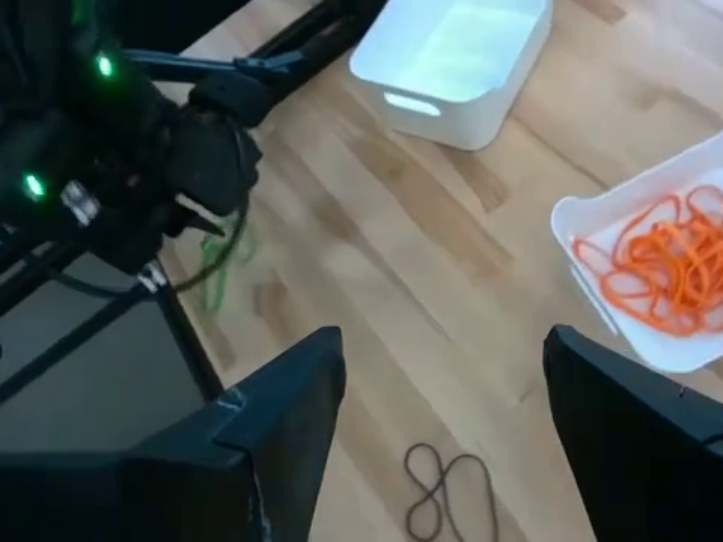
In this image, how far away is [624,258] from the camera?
373mm

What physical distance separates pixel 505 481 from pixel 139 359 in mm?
1443

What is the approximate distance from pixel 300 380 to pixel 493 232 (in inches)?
14.82

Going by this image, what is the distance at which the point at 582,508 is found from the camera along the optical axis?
12.88 inches

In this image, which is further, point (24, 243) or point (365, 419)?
point (24, 243)

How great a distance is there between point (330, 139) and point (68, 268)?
334mm

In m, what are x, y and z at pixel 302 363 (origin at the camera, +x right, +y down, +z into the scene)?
(-0.010, 0.016, 0.085)

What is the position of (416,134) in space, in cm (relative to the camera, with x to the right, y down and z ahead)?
(5.6, -13.7, 48.8)

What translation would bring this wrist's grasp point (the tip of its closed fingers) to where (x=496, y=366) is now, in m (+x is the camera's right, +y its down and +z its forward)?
(0.087, 0.058, 0.276)

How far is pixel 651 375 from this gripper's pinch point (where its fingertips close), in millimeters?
42

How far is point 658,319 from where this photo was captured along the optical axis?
0.348 meters

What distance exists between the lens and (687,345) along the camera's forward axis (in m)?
0.338

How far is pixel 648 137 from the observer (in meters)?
0.413

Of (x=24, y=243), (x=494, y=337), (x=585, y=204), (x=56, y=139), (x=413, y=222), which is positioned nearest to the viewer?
(x=56, y=139)

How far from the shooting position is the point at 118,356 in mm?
1586

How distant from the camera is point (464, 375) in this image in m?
0.389

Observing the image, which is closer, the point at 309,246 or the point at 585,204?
the point at 585,204

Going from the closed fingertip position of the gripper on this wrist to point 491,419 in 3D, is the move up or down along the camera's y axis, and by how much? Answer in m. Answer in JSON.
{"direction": "down", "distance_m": 0.096}

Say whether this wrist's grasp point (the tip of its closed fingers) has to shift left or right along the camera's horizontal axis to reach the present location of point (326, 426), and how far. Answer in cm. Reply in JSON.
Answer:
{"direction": "left", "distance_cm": 2.7}

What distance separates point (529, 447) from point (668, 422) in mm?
321

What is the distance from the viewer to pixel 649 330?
0.350 m

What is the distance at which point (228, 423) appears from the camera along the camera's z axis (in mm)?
66

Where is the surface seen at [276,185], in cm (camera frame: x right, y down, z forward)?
(-8.9, -9.1, 53.2)

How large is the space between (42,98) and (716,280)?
435 mm

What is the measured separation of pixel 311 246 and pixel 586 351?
412mm

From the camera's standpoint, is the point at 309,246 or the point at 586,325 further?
the point at 309,246

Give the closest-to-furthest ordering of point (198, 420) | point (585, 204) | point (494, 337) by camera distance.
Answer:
point (198, 420)
point (585, 204)
point (494, 337)
